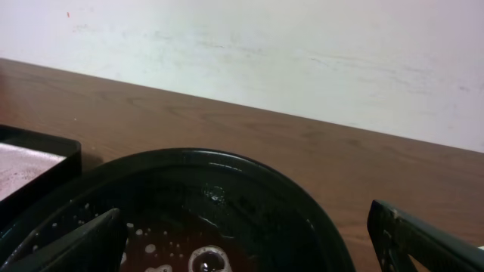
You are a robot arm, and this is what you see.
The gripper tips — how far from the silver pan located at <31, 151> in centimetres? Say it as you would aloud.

forty-two centimetres

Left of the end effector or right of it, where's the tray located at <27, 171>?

left

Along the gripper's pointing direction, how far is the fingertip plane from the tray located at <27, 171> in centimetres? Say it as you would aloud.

twenty-one centimetres

